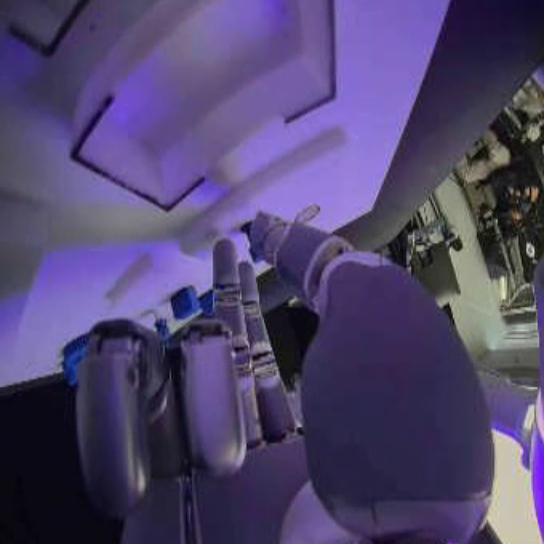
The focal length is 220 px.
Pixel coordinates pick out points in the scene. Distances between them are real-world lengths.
Euclidean distance the spot at column 431, row 154 to the spot at column 378, row 170: 8cm.
the spot at column 268, row 189 depth value: 12cm.
the spot at column 197, row 228/the spot at column 453, row 140 closer to camera: The spot at column 197, row 228.
camera range to the spot at column 111, row 252: 10cm.
measured depth of the spot at column 378, row 170: 16cm.
camera range gap the spot at column 431, row 154 over the spot at column 333, row 138: 7cm.
